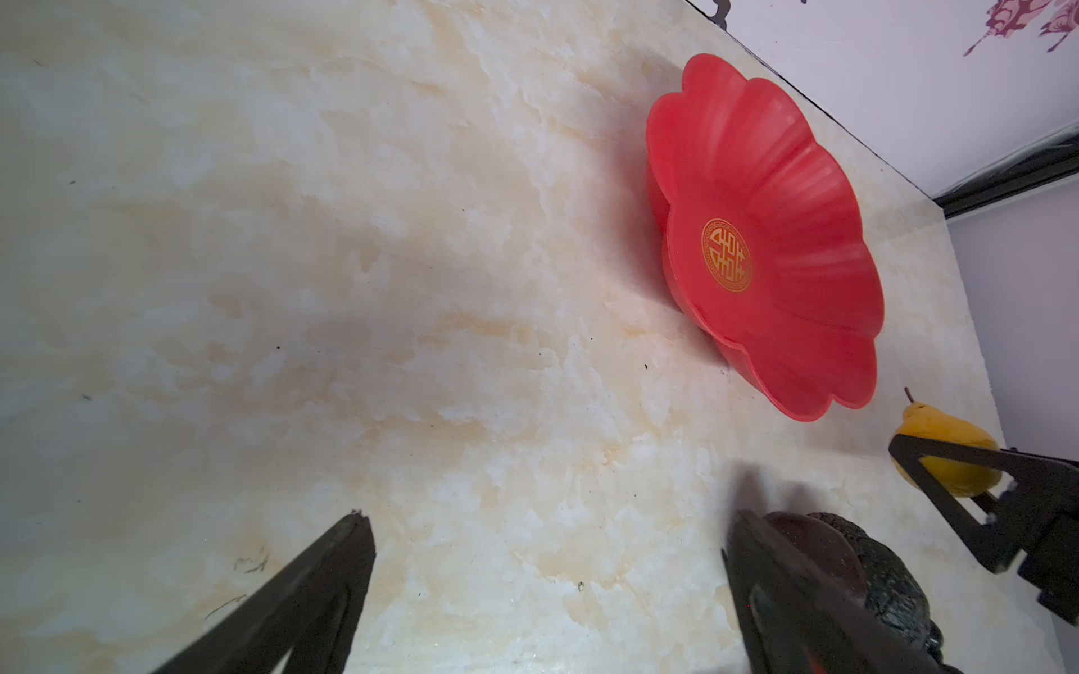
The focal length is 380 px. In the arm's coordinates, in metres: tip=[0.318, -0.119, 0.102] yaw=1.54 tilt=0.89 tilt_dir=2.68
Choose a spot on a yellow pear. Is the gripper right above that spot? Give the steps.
Yellow pear: at (968, 481)
Where the gripper would land: (453, 501)
Offset right in the picture ≈ 0.323 m
Offset up in the picture ≈ 0.003 m
Picture right, in the arm's axes = (cos(yaw), sin(yaw)) = (cos(1.54), sin(1.54)) = (0.031, 1.000)
Picture up, in the arm's axes = (-sin(yaw), cos(yaw)) = (-1.000, 0.031)
Move = offset right × picture right + offset up × picture up = 0.323 × (0.031, 1.000) + 0.003 × (-1.000, 0.031) = (0.007, 0.323) m
New position = tip + move = (0.318, -0.119) + (0.007, 0.323) = (0.325, 0.204) m
Distance to move = √(0.007² + 0.323²) = 0.323 m
Lined up (within 0.02 m)? 0.323 ≥ 0.02, so no
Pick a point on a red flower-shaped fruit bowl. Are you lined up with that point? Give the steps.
Red flower-shaped fruit bowl: at (770, 270)
Where the gripper would land: (453, 501)
Offset right in the picture ≈ 0.262 m
Offset up in the picture ≈ 0.161 m
Picture right, in the arm's axes = (cos(yaw), sin(yaw)) = (cos(1.54), sin(1.54)) = (0.031, 1.000)
Picture up, in the arm's axes = (-sin(yaw), cos(yaw)) = (-1.000, 0.031)
Move = offset right × picture right + offset up × picture up = 0.262 × (0.031, 1.000) + 0.161 × (-1.000, 0.031) = (-0.153, 0.267) m
New position = tip + move = (0.318, -0.119) + (-0.153, 0.267) = (0.165, 0.148) m
Distance to move = √((-0.153)² + 0.267²) = 0.308 m
Lined up (within 0.02 m)? 0.308 ≥ 0.02, so no
